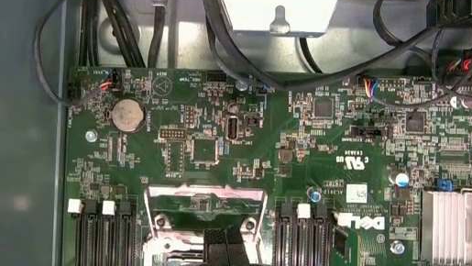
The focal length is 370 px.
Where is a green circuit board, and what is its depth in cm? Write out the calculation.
Position in the image: (276, 156)
Edges: (65, 184), (424, 190)
Size in the image = √((424 - 65)² + (190 - 184)²) = 359 px
Actual size ≈ 22.7 cm
Depth = focal length × actual size / size in the image = 370 × 22.7 / 359 = 23.4 cm
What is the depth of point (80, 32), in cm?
24.6
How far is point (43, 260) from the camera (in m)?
0.21
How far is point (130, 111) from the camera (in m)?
0.23
